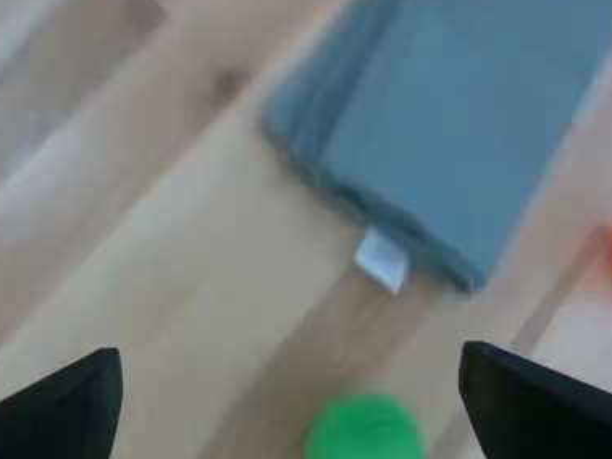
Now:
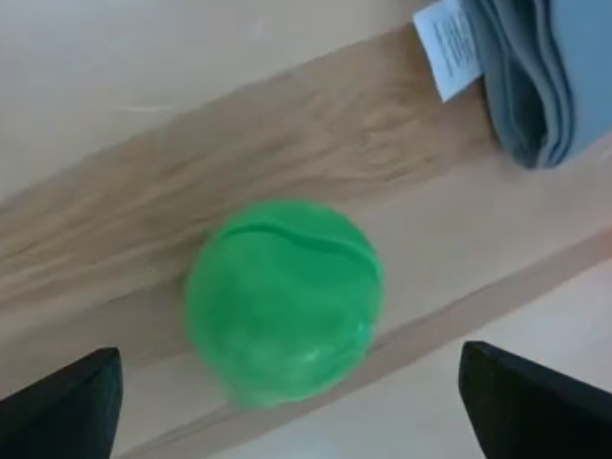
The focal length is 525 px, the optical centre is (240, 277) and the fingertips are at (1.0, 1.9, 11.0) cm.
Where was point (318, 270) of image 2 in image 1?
[377, 440]
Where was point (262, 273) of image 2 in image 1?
[348, 457]
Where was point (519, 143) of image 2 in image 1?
[455, 283]
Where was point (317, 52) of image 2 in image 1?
[311, 305]
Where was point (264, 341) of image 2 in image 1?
out of view
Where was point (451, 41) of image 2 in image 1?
[382, 254]
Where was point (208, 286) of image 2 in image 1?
out of view
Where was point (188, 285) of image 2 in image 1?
out of view
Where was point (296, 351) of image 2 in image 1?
out of view
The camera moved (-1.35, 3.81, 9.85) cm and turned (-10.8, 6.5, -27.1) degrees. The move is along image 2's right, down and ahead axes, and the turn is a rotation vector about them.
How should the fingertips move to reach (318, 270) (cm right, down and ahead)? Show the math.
Match in image 1: (377, 440)
Lens distortion: small
Without the rotation = (377, 440) rotated by (10.8, -6.5, 27.1) degrees = (251, 366)
Shift in y = 366 - 270 = 96 px
Pixels from centre = 366 - 277 = 89 px
Depth = (focal length * move down - pixels from centre * move ahead) / shift = (525 * 3.81 - 89 * 9.85) / 96 = (2000.25 - 876.65) / 96 = 1123.6 / 96 = 11.7 cm
Right of the camera = (x - centre x) * depth / focal length = (318 - 240) * 11.7 / 525 = 1.7 cm
Down from the camera = (y - centre y) * depth / focal length = (270 - 277) * 11.7 / 525 = -0.2 cm
Offset = (right, down, depth) - fingertips = (1.7, -0.2, 11.7) - (1.0, 1.9, 11.0) = (0.7, -2.1, 0.7) cm
If I closed now, would that point be between the fingertips? maybe
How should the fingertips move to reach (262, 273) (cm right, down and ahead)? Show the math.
Match in image 1: (348, 457)
Lens distortion: small
Without the rotation = (348, 457) rotated by (10.8, -6.5, 27.1) degrees = (220, 368)
Shift in y = 368 - 273 = 95 px
Pixels from centre = 368 - 277 = 91 px
Depth = (focal length * move down - pixels from centre * move ahead) / shift = (525 * 3.81 - 91 * 9.85) / 95 = (2000.25 - 896.35) / 95 = 1103.9 / 95 = 11.6 cm
Right of the camera = (x - centre x) * depth / focal length = (262 - 240) * 11.6 / 525 = 0.5 cm
Down from the camera = (y - centre y) * depth / focal length = (273 - 277) * 11.6 / 525 = -0.1 cm
Offset = (right, down, depth) - fingertips = (0.5, -0.1, 11.6) - (1.0, 1.9, 11.0) = (-0.5, -2.0, 0.6) cm
If I closed now, would that point be between the fingertips? maybe
